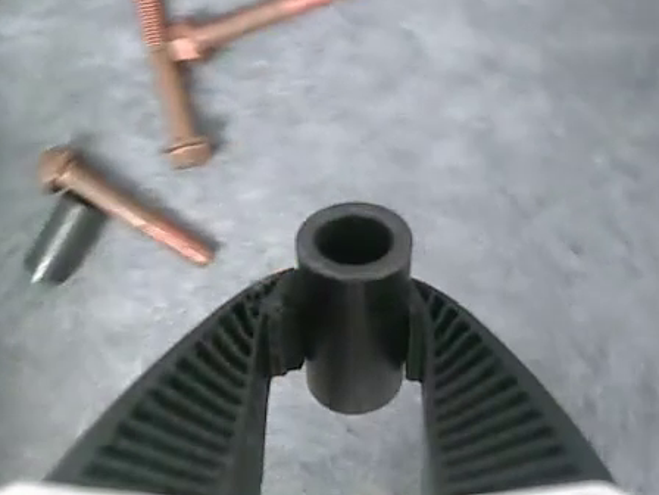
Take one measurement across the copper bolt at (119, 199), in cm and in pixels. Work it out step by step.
Actual size ≈ 7.2 cm
Opposite edges: (40, 159), (211, 246)
Size in the image = √((211 - 40)² + (246 - 159)²) = 192 px
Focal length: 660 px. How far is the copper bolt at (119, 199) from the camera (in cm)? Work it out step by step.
Distance from the camera = focal length · actual size / size in the image = 660 · 7.2 / 192 = 24.8 cm
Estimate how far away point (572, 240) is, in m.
0.266
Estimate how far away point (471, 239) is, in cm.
26.7
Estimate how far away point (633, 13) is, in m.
0.257
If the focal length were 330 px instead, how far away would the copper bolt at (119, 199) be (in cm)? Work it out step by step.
Distance from the camera = focal length · actual size / size in the image = 330 · 7.2 / 192 = 12.4 cm
